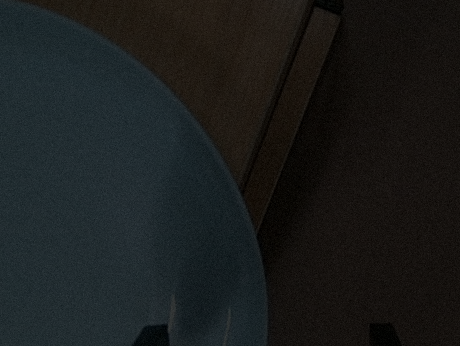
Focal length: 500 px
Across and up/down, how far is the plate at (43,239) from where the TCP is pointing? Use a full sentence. To center the plate at (43,239) on the tool axis, the gripper moves 7.8 centimeters left and 3.3 centimeters up.
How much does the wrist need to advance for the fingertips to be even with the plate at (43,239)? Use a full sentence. The forward offset of the plate at (43,239) from the gripper's fingertips along the approach axis is 1.0 centimeters.
